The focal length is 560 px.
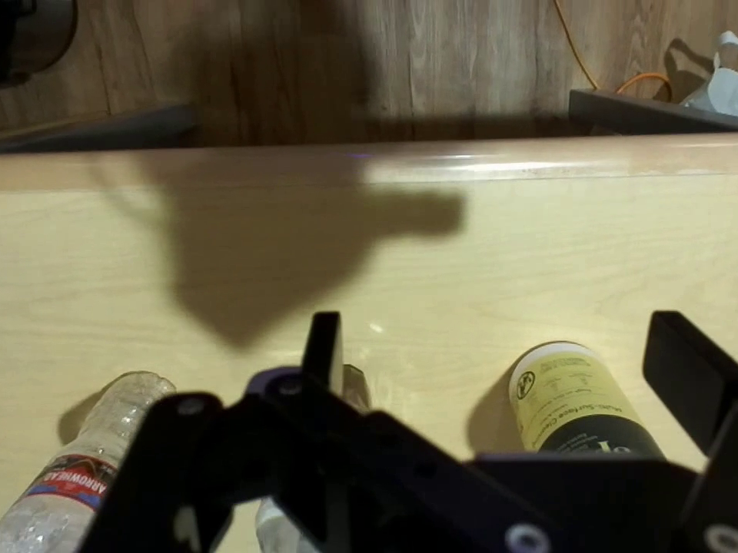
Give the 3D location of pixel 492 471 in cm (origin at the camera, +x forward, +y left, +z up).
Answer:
(9.4, -2.1, -3.3)

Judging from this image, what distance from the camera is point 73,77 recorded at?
1.166 metres

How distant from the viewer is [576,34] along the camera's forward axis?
42.57 inches

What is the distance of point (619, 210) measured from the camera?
0.418 meters

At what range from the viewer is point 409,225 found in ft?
1.410

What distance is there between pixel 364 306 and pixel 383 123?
78.1 cm

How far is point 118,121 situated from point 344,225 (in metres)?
0.639

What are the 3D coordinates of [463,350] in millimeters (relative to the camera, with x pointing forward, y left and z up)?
(468, -79, -62)

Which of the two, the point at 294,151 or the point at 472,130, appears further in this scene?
the point at 472,130

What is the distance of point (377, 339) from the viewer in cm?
46.8

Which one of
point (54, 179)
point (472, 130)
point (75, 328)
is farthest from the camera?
point (472, 130)

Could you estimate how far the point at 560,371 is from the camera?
419 millimetres

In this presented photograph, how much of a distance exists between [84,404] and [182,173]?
0.232 m

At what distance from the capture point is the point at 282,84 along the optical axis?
1.144 m

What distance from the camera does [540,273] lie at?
17.29 inches

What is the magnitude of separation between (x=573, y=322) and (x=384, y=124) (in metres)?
0.801

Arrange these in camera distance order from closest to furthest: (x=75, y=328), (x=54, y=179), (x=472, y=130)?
1. (x=54, y=179)
2. (x=75, y=328)
3. (x=472, y=130)

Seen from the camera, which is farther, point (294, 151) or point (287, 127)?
point (287, 127)

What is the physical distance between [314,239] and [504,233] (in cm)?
14.6

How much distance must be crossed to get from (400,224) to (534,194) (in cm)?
10.3

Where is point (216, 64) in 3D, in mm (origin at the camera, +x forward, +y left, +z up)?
(1139, 303, 422)

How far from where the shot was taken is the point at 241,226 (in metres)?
0.437
